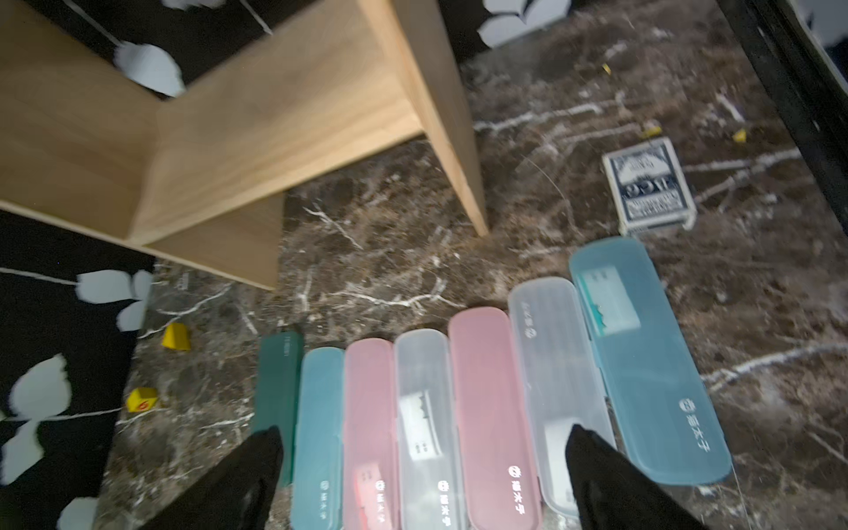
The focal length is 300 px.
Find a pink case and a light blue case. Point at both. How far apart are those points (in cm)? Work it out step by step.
Pink case: pixel (499, 466), depth ≈ 31.1 cm
Light blue case: pixel (672, 435), depth ≈ 26.4 cm
Gap across the image ≈ 15.2 cm
Depth gap = 31.1 - 26.4 = 4.7 cm
Straight-line distance = √(gap across the image² + depth gap²) = √(15.2² + 4.7²) = 15.9 cm
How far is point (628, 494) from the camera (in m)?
0.067
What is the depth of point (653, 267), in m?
0.306
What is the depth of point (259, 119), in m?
0.314
